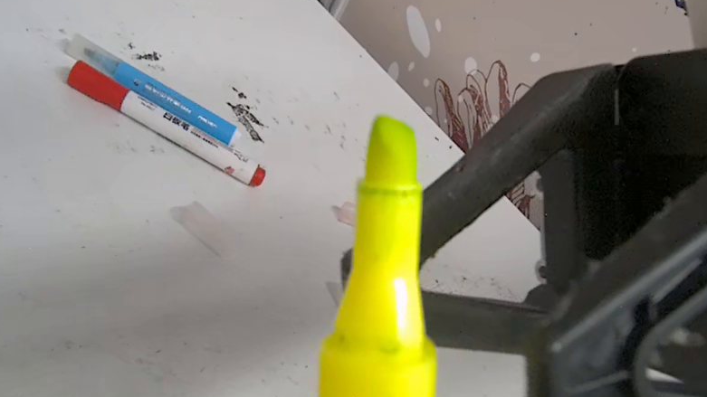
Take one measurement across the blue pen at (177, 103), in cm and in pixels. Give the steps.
Real span ≈ 13.9 cm
Opposite edges: (68, 41), (239, 139)
Apparent span = √((239 − 68)² + (139 − 41)²) = 197 px
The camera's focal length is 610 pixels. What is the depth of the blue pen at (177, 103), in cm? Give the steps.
Depth = focal length × real span ÷ apparent span = 610 × 13.9 ÷ 197 = 43.0 cm
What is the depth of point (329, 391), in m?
0.07
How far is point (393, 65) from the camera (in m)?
0.83
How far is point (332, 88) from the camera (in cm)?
64.1
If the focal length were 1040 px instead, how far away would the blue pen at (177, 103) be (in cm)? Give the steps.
Depth = focal length × real span ÷ apparent span = 1040 × 13.9 ÷ 197 = 73.4 cm
